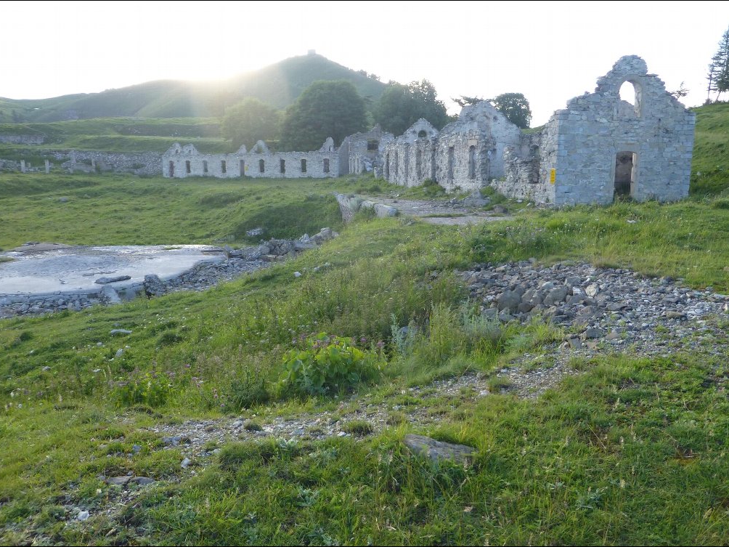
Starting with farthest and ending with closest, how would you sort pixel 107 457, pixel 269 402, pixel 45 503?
pixel 269 402 → pixel 107 457 → pixel 45 503

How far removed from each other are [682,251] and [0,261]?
820cm

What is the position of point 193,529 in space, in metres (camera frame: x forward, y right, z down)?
(3.30, -1.05, 1.58)

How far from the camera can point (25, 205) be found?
706 cm

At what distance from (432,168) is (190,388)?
2156 cm

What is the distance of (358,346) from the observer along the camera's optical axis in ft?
23.9

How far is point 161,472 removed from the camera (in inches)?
152

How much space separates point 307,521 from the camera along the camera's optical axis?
3442 mm

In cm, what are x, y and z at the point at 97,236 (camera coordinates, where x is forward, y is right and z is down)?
(1212, -605, -84)

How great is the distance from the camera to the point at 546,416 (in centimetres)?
433

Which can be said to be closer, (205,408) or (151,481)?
(151,481)

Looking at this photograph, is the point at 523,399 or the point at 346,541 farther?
the point at 523,399

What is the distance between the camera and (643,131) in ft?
51.8

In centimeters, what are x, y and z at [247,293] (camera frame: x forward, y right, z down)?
(1103, -240, 42)

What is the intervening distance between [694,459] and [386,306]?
15.8ft

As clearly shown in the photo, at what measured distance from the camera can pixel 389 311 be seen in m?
7.97

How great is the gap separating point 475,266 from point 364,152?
33313mm

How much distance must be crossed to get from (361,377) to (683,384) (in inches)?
119

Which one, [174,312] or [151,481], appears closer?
[151,481]

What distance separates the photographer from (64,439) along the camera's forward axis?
13.1 ft

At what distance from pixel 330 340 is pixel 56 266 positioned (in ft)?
12.3

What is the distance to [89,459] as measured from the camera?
387 centimetres

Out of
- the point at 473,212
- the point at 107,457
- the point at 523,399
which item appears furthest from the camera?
the point at 473,212
